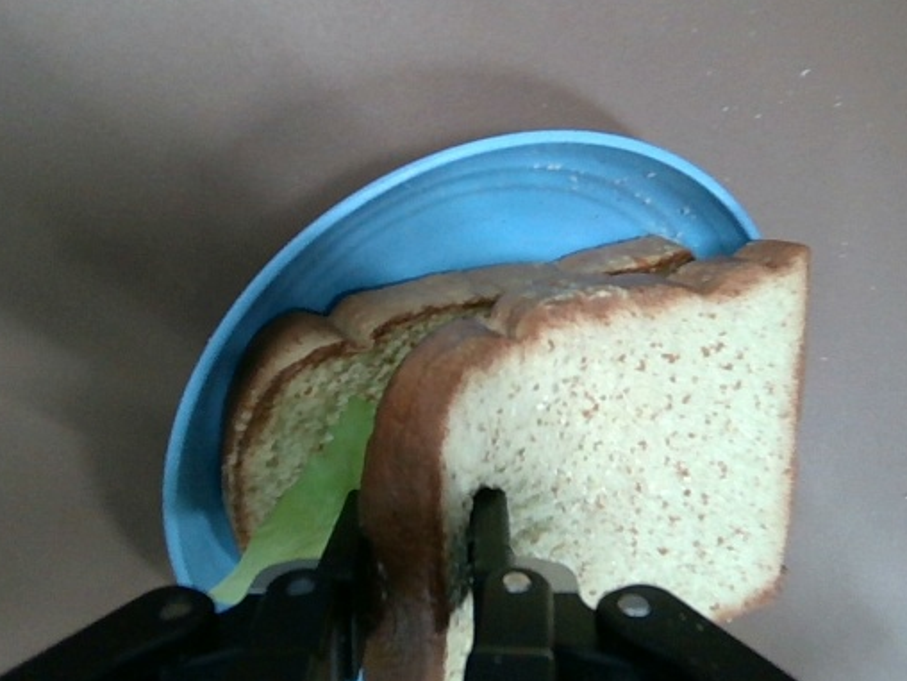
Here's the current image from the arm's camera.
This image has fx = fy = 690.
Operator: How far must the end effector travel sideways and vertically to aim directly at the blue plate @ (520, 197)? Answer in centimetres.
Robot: 2.5 right and 7.9 up
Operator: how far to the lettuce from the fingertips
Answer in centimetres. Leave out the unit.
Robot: 3.0
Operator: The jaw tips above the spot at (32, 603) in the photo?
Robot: yes
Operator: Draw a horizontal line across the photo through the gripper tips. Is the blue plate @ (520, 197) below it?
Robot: no
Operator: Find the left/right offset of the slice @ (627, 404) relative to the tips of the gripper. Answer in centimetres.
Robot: 4.9 right
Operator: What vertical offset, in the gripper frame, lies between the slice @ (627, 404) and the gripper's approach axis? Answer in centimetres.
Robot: 2.9 up
